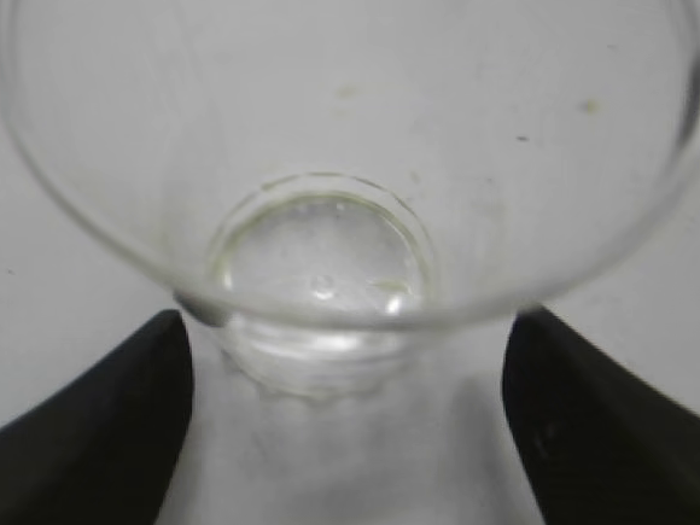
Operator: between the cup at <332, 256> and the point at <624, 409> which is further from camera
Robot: I'd go with the cup at <332, 256>.
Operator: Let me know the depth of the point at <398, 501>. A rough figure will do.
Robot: Close to 13 centimeters.
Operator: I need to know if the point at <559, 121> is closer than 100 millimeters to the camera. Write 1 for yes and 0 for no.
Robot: 0
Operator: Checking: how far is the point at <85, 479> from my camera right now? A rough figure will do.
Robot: Roughly 7 centimeters.
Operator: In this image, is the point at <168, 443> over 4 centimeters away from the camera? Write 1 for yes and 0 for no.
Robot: 1
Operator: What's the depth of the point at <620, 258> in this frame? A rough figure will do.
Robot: Maybe 15 centimeters.
